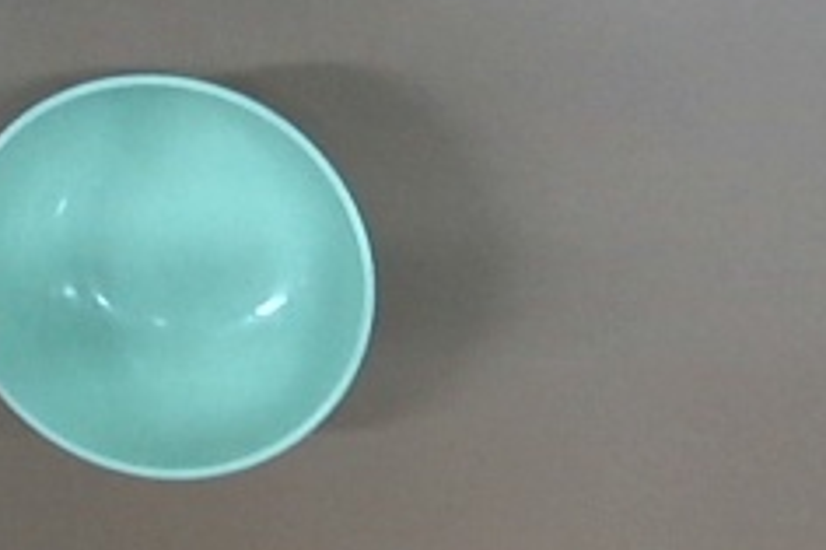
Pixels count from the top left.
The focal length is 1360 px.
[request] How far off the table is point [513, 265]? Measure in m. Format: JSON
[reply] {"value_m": 0.00}
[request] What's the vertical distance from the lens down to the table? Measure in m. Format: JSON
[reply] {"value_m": 0.46}
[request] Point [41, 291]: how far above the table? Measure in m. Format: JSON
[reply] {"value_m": 0.03}
